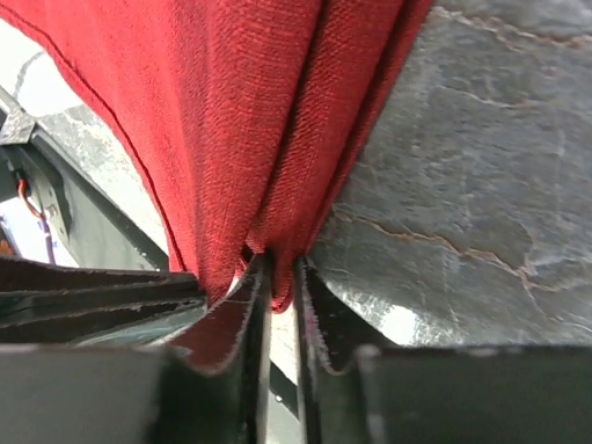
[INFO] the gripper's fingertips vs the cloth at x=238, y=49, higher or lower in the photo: Lower
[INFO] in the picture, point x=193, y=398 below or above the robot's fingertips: Below
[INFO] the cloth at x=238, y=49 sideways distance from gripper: Left by 9 mm
